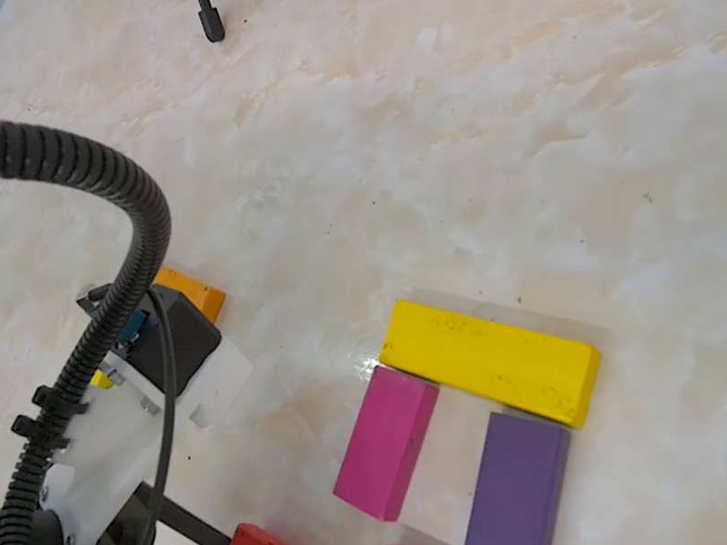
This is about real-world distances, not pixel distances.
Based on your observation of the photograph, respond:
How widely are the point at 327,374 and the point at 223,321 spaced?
0.09m

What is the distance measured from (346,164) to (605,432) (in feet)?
0.65

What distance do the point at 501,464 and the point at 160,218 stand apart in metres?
0.17

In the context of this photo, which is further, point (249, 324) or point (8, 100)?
point (8, 100)

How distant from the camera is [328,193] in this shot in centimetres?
36.2

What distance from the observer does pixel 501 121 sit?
1.042 ft

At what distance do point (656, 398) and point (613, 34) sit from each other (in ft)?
0.53

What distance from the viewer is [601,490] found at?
240mm

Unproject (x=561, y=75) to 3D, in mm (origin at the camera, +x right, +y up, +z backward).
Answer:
(94, 88, -309)

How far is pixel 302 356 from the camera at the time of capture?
1.097 ft

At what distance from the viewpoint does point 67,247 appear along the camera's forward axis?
490mm

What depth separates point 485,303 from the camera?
29.0cm

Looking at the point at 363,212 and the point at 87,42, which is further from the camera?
the point at 87,42

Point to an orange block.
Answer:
[196,296]

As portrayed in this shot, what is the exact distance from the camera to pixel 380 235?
333 mm

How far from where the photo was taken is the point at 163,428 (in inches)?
7.73

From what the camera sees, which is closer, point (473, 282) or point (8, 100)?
point (473, 282)

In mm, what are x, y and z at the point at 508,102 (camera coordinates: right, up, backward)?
(71, 79, -319)
